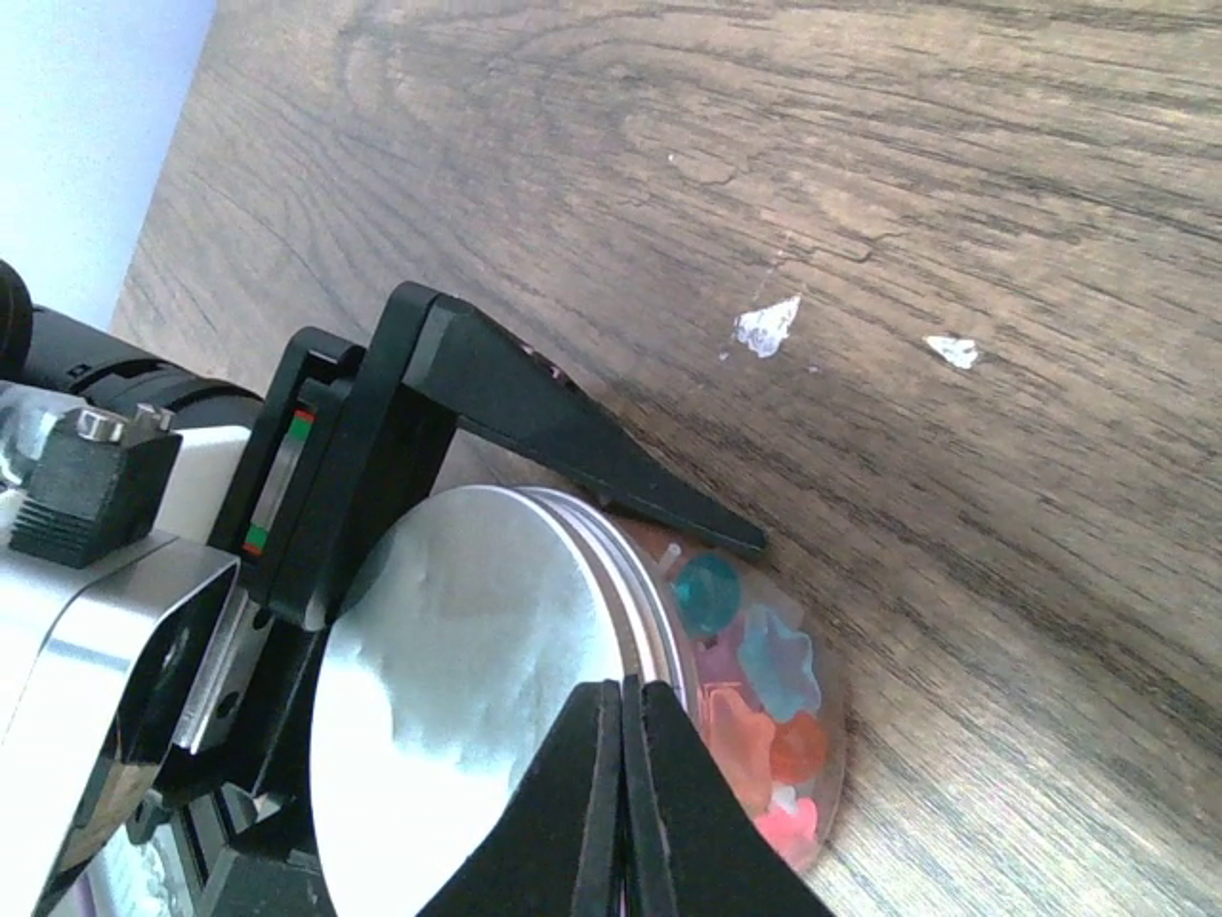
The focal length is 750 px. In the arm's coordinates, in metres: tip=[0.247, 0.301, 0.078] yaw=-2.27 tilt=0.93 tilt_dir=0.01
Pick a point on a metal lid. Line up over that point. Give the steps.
Metal lid: at (499, 600)
Where the gripper would land: (842, 692)
Error right in the image ≈ -0.028 m
Error up in the image ≈ 0.017 m
Image right, in the arm's axes = (cos(yaw), sin(yaw)) = (cos(-2.27), sin(-2.27)) = (-0.644, -0.765)
Image up, in the arm's axes = (-sin(yaw), cos(yaw)) = (0.765, -0.644)
Move = error right × image right + error up × image up = -0.028 × (-0.644, -0.765) + 0.017 × (0.765, -0.644) = (0.031, 0.010) m
Goal = tip + move = (0.247, 0.301) + (0.031, 0.010) = (0.278, 0.311) m
Length of the move = √(0.031² + 0.010²) = 0.033 m
Already lined up (within 0.02 m)? 0.033 ≥ 0.02, so no
